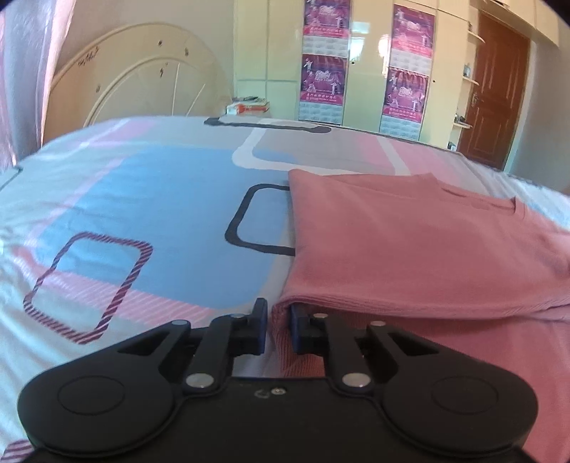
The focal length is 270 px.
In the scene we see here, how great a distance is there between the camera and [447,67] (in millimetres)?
1627

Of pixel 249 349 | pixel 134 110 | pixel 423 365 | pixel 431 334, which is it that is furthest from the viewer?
pixel 134 110

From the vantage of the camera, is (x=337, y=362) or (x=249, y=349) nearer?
(x=337, y=362)

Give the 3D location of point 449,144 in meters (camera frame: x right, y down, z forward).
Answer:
(1.948, -1.078, 2.381)

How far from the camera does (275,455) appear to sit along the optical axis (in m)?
0.04

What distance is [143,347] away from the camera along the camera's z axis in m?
0.08

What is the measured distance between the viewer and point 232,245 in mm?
209

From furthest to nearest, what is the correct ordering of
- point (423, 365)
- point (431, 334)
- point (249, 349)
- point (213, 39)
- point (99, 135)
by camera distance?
point (213, 39)
point (99, 135)
point (431, 334)
point (249, 349)
point (423, 365)

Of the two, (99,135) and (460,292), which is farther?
(99,135)

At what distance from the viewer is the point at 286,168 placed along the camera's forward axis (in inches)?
12.62

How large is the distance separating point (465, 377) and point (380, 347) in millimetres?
32

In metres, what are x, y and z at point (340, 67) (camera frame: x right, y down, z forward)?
(0.547, -1.494, 1.900)

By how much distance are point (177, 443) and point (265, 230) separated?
0.19 metres

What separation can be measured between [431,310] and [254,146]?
0.32m

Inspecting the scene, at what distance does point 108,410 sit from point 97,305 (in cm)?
14.3

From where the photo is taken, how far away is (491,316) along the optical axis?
13.1 centimetres

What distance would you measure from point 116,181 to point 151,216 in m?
0.11

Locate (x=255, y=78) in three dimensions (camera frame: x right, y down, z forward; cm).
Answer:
(-20.2, -146.8, 209.0)

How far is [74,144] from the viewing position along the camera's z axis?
0.39 meters

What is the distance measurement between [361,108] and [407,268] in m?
2.36

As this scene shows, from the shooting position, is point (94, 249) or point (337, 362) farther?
point (94, 249)

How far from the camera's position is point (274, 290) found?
0.17 meters

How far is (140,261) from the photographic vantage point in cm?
18.9
